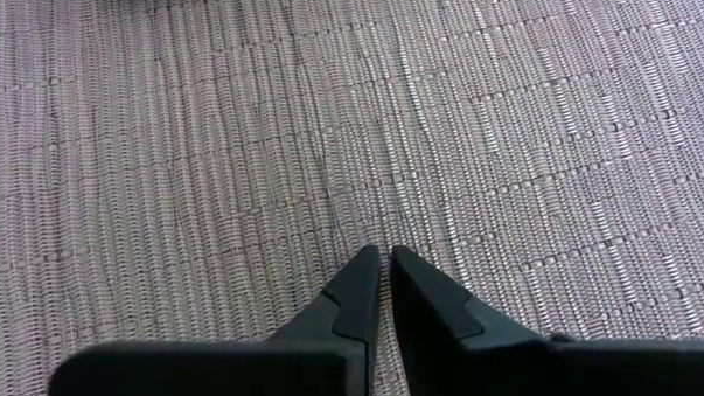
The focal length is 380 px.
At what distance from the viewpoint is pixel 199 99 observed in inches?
4.95

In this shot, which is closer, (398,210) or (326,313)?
(326,313)

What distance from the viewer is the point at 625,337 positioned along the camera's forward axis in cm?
11.0

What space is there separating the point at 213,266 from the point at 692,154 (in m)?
0.159

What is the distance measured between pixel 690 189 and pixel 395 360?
0.111m

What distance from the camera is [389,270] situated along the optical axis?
0.108m

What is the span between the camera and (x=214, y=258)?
114 mm

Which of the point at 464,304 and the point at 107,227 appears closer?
the point at 464,304

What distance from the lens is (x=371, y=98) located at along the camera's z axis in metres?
0.127

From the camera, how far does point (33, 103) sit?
124 millimetres

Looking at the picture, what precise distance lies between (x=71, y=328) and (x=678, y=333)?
178mm

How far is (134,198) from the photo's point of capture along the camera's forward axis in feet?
0.386

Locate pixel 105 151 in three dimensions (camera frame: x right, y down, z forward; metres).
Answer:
(-0.078, -0.015, 0.121)

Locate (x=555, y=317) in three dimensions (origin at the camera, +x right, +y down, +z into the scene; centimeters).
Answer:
(6.1, 3.5, 11.1)

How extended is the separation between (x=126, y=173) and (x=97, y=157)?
0.011 metres

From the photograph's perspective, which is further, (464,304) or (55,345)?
(55,345)

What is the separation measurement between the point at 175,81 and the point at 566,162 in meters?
0.132

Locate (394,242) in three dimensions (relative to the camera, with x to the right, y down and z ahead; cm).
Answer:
(1.3, 1.4, 11.6)

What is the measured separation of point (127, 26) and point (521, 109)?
0.137 metres

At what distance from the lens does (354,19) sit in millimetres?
134

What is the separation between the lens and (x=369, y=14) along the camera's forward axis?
0.441ft
